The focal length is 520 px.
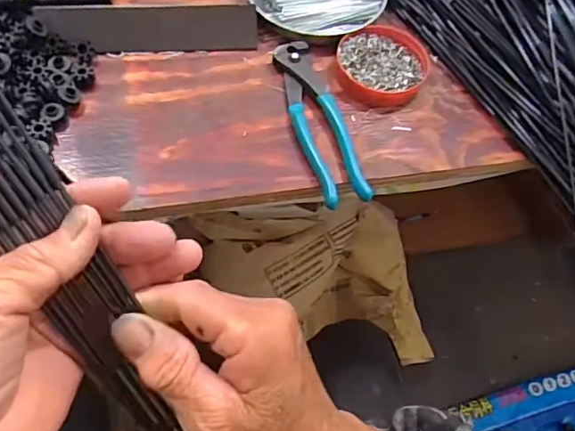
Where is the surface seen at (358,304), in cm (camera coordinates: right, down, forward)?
(14.2, 18.0, 105.2)

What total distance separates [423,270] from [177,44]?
949mm

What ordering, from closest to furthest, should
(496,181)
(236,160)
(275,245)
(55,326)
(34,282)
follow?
1. (34,282)
2. (55,326)
3. (236,160)
4. (275,245)
5. (496,181)

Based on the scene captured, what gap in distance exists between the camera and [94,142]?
1.362 ft

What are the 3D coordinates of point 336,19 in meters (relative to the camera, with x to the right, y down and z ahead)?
(0.045, -0.183, 0.501)

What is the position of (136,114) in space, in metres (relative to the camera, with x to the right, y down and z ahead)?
(-0.127, -0.085, 0.434)

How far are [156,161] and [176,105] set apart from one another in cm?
5.9

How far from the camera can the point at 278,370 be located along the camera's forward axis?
0.214m

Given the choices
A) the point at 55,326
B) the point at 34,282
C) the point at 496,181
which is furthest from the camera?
the point at 496,181

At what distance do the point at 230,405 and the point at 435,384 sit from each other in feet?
3.404

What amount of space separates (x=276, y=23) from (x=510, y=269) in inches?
34.65

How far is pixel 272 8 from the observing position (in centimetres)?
49.6

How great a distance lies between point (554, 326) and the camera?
1097mm

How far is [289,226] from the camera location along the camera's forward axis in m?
0.888

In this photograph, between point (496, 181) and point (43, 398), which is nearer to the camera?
point (43, 398)

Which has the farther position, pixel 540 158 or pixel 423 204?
pixel 423 204

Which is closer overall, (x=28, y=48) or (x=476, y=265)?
(x=28, y=48)

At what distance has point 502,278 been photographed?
1.167m

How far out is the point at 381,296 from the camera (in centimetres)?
102.7

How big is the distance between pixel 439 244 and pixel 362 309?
323 millimetres

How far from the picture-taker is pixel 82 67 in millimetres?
441

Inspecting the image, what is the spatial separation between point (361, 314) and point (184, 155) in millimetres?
713

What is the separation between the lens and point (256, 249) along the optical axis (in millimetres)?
897
